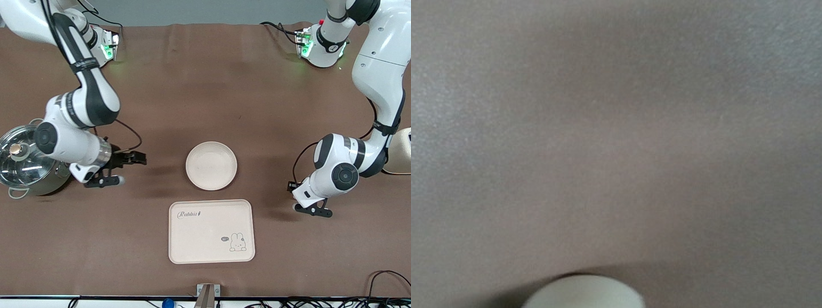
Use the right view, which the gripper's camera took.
Give the 3D distance separating the surface at (478,112) and the surface at (761,149). Report lengths in centimeters. Number only. -> 8.8
28 centimetres — is the surface at (776,245) closer than that to the camera? Reply YES or NO. -> YES
depth of the surface at (816,190)
Report lengths in centimeters. Number only. -> 14.4
Camera distance of the surface at (433,18) in centimeters? Number only. -> 12.9
